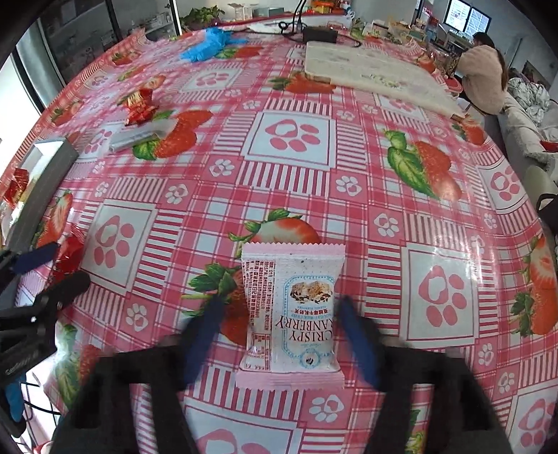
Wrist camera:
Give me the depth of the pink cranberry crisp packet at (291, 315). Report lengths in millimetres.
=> 100 millimetres
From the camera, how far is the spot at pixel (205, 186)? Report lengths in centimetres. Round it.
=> 16 centimetres
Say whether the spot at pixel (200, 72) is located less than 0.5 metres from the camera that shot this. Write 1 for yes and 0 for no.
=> 1
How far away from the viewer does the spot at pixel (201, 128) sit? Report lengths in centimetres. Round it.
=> 19 centimetres
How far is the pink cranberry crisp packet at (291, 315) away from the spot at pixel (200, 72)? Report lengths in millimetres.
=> 343 millimetres
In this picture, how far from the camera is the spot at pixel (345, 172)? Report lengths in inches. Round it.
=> 6 inches
